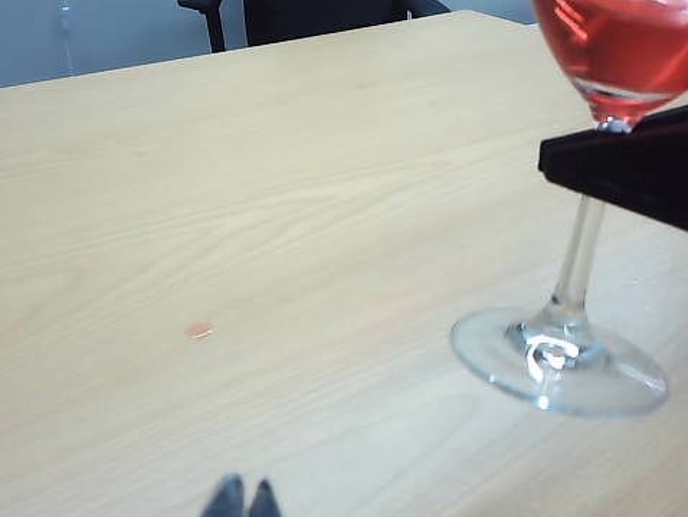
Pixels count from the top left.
Q: i need the depth for the table seen at (127, 212)
Options: 217 millimeters | 441 millimeters | 894 millimeters
A: 441 millimeters
Q: How far is it from the table seen at (127, 212) over to the spot at (648, 164)?
Options: 161 millimeters | 1529 millimeters | 722 millimeters | 341 millimeters
A: 341 millimeters
Q: Where along the depth axis is the spot at (89, 324), counting from the camera?
Options: 734 millimeters | 342 millimeters
A: 342 millimeters
Q: Tell me the distance between the camera and the spot at (389, 318).
Options: 138 millimeters | 221 millimeters | 567 millimeters | 354 millimeters
A: 354 millimeters
